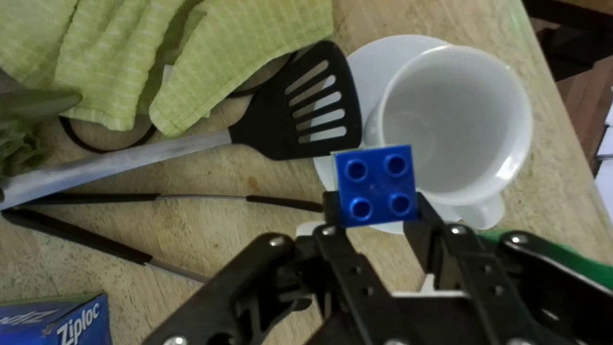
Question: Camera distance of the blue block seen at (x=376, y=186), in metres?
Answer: 0.149 metres.

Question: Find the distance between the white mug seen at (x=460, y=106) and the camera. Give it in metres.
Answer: 0.260 metres.

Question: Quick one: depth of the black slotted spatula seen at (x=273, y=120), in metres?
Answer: 0.305 metres.

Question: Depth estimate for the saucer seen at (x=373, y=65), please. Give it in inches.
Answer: 12.1 inches.

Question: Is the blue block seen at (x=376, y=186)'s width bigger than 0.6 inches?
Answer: Yep.

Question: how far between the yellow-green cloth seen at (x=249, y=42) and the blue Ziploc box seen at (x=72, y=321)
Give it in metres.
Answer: 0.256 metres.

